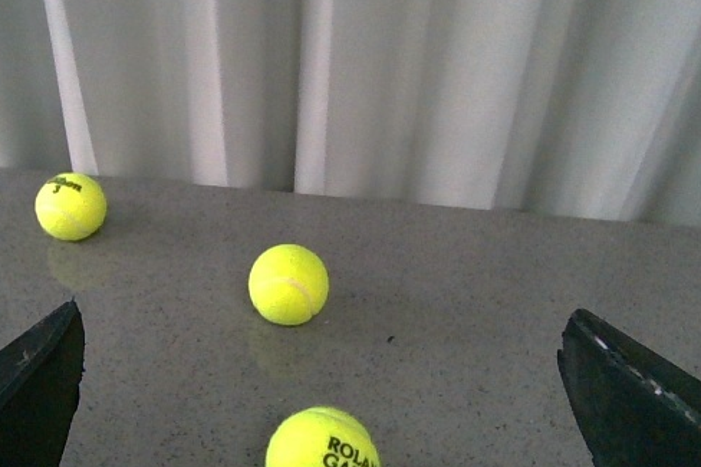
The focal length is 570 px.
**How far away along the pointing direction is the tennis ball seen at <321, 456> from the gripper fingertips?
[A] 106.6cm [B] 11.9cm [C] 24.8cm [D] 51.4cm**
B

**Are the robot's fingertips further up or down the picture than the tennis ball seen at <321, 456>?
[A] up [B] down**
A

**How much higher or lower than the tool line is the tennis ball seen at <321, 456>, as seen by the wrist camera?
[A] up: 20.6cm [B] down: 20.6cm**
B

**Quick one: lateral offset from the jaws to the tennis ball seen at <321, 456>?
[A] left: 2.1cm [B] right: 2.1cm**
B

